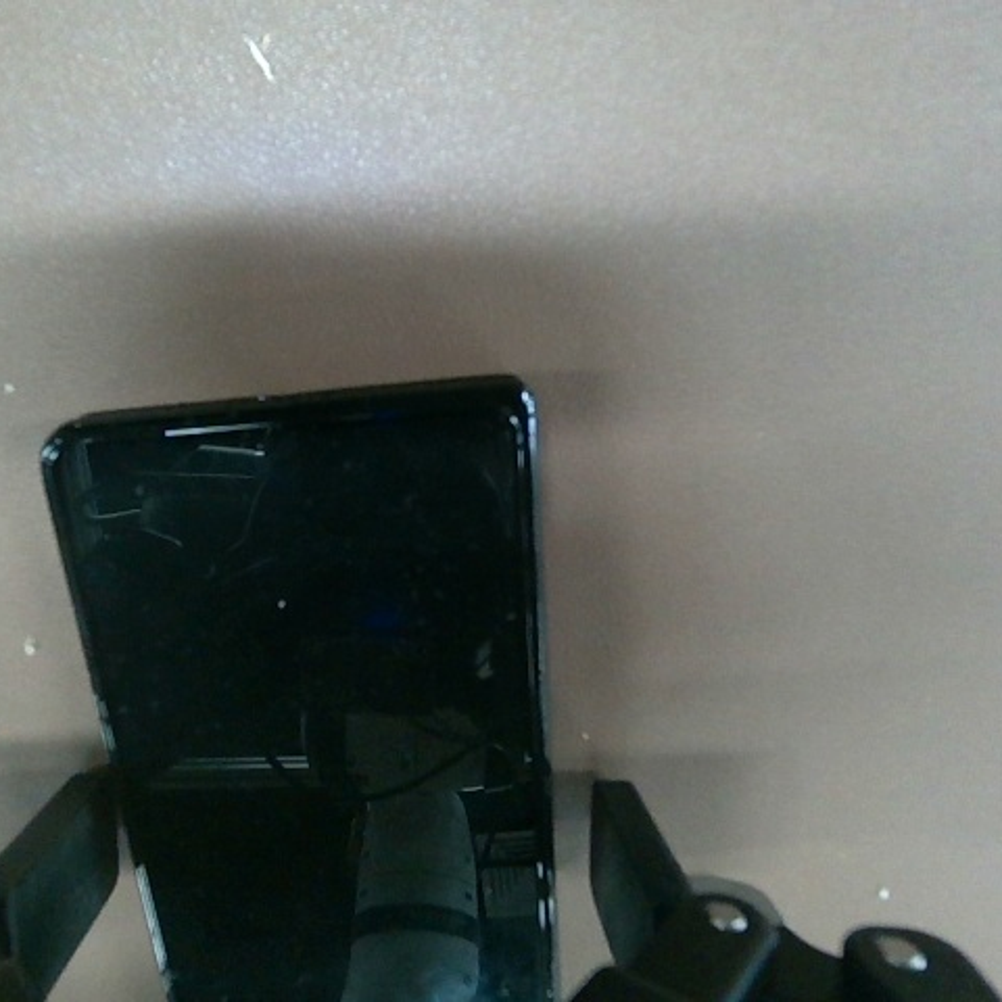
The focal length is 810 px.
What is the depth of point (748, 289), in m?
0.116
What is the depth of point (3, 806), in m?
0.141
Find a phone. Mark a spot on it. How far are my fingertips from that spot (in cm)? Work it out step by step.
Where the fingertips would meet: pixel (361, 798), depth ~ 16.4 cm
Phone: pixel (305, 573), depth ~ 12.0 cm
Ahead = object depth - fingertip depth = 12.0 - 16.4 = -4.4 cm
Right of the fingertips ~ -0.5 cm
Down from the fingertips ~ -5.0 cm
Total distance = sqrt(ahead**2 + right**2 + down**2) = sqrt((-4.4)**2 + (-0.5)**2 + (-5.0)**2) = 6.7 cm
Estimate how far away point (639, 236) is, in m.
0.113
